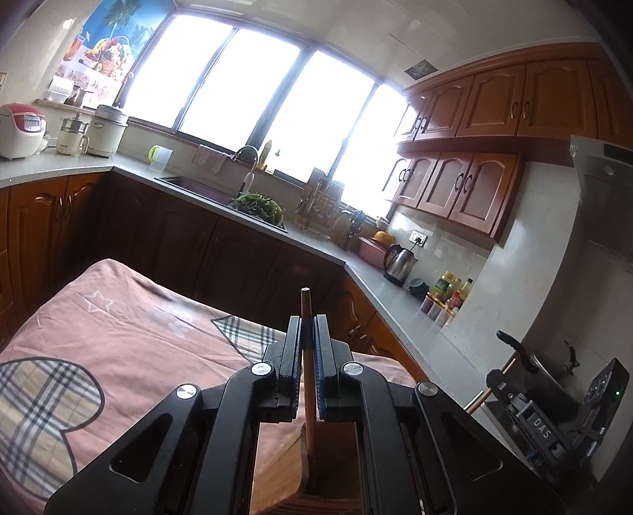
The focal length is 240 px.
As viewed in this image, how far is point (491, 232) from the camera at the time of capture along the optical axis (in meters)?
0.780

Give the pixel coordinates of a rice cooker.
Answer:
[20, 129]

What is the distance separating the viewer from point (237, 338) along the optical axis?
438 millimetres

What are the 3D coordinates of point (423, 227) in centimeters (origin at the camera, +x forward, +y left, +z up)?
(163.8, -87.0, 24.1)

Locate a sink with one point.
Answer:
(198, 188)

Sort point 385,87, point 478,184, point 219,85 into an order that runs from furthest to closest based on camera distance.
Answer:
point 385,87 > point 219,85 > point 478,184

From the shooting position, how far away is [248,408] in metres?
0.059

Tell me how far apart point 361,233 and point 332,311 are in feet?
2.512

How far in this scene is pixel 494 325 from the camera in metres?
0.686

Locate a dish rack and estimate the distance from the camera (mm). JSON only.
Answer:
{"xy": [321, 202], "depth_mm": 1588}

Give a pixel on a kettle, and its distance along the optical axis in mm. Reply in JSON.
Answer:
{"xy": [400, 262], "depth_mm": 1429}

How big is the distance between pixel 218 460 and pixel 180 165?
1846mm

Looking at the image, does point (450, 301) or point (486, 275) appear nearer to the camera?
point (486, 275)

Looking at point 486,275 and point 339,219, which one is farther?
point 339,219

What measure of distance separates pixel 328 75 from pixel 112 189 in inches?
72.14

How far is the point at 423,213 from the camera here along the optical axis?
133.0 centimetres

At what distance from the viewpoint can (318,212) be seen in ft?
5.262

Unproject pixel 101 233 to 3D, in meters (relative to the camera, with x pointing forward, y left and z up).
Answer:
(1.034, 1.158, 0.149)

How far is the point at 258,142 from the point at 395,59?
1.267 meters

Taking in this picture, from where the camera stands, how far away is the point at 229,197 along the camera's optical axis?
59.04 inches

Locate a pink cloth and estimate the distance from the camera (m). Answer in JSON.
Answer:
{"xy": [119, 337], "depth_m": 0.278}

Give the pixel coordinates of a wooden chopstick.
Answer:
[306, 305]

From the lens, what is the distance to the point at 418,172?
1420 millimetres
